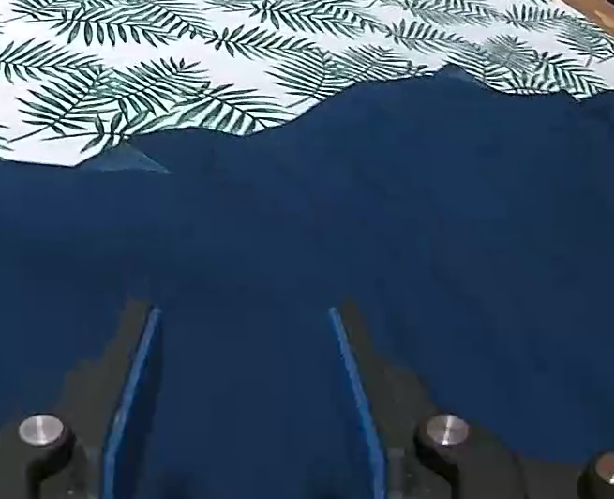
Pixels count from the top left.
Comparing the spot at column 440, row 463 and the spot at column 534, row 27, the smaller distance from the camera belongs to the spot at column 440, row 463.
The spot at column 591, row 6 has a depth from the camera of 72.6 cm.
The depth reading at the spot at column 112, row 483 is 6.9 cm.
